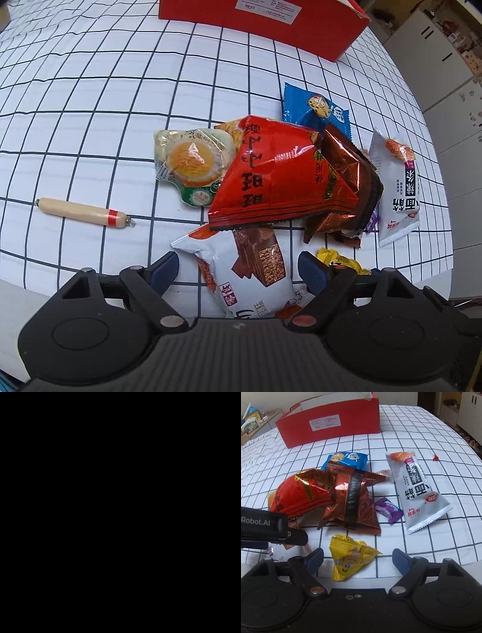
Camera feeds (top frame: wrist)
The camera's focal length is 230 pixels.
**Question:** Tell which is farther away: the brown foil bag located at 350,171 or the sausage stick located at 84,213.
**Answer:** the brown foil bag

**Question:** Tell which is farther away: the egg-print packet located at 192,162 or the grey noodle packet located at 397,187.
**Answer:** the grey noodle packet

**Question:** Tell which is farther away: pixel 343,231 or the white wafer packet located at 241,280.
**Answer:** pixel 343,231

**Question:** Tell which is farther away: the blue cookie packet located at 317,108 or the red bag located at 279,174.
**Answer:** the blue cookie packet

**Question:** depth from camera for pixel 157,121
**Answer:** The camera is 17.9cm from pixel 157,121.

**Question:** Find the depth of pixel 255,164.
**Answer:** Around 13.0cm.

